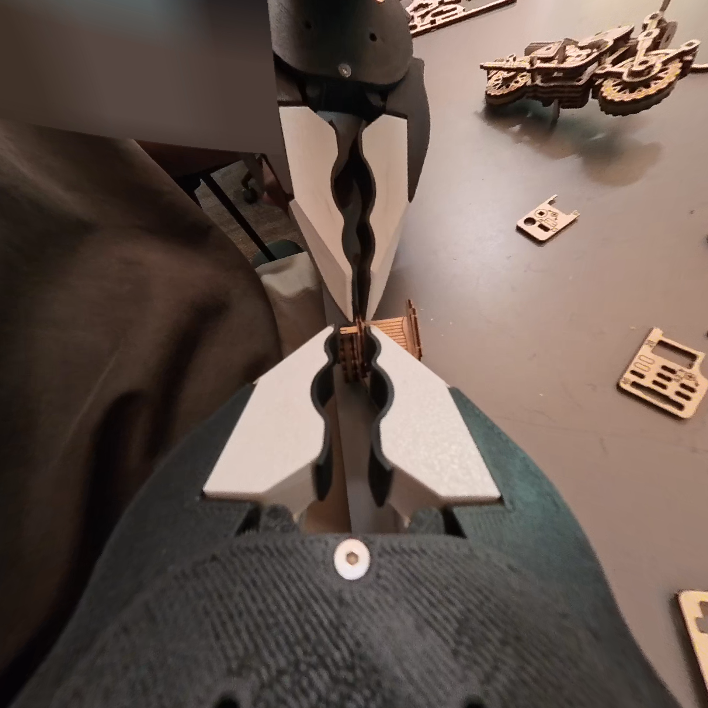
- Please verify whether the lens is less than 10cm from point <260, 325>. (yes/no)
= no
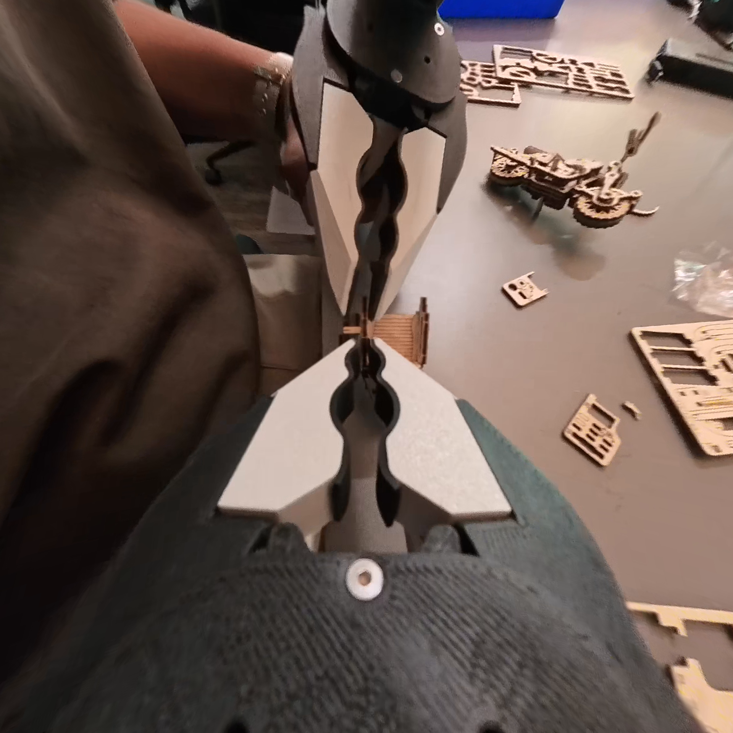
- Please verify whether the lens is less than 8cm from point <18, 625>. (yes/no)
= no
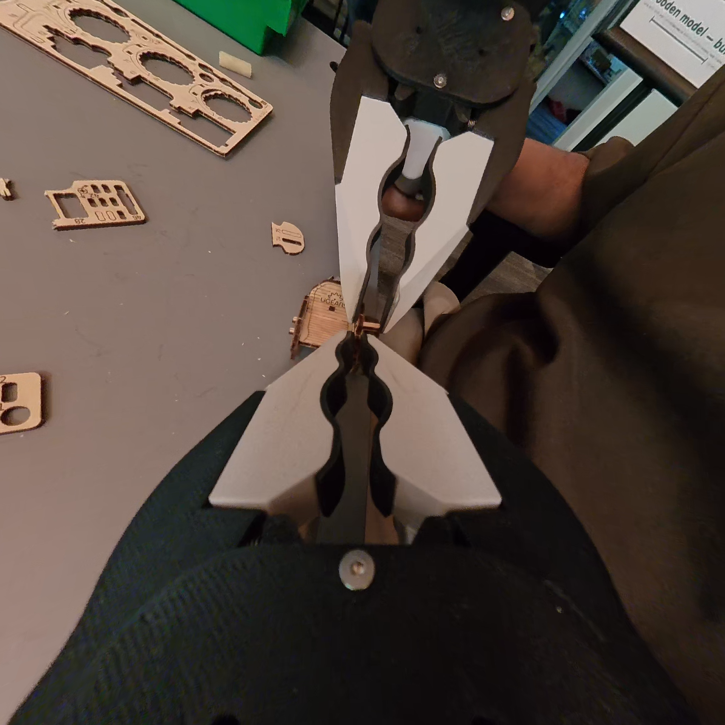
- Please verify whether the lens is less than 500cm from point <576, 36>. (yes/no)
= yes
